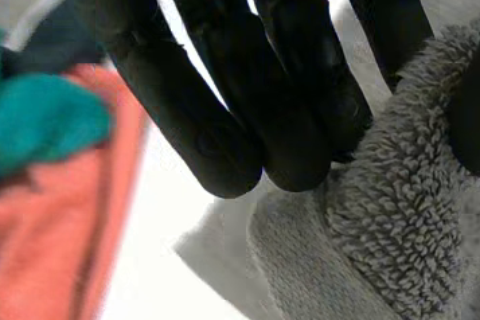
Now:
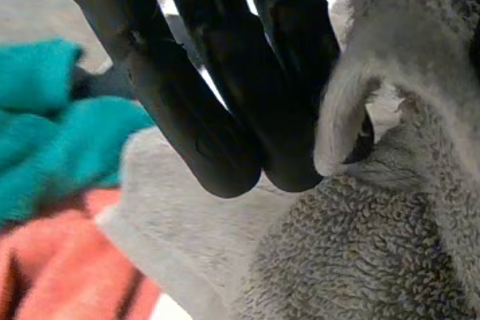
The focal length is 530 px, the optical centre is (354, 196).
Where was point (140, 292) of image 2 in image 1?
[100, 253]
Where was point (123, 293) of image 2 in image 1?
[83, 256]
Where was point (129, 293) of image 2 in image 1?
[89, 255]
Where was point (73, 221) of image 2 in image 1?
[24, 196]
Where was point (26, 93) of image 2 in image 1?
out of view
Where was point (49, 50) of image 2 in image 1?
out of view
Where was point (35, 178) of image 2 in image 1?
out of view
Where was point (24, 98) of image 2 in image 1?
out of view
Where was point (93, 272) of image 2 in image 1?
[52, 240]
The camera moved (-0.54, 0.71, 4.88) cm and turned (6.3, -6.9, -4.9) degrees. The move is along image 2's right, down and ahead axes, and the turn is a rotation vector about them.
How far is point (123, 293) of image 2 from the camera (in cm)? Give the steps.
In image 1: (83, 256)
Lens distortion: small
Corrected for the turn = (83, 256) rotated by (-6.3, 6.9, 4.9) degrees = (149, 291)
Disparity in x = 149 − 123 = 26 px
Pixels from centre = 149 − 354 = -205 px
Depth = (focal length × move right − pixels from centre × move ahead) ÷ disparity = (530 × (-0.54) − (-205) × 4.88) ÷ 26 = (-286.2 − (-1000.4)) ÷ 26 = 714.2 ÷ 26 = 27.5 cm
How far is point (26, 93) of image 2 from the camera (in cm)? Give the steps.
In image 1: out of view, so can't triangulate
Estimated depth ≈ 37.1 cm
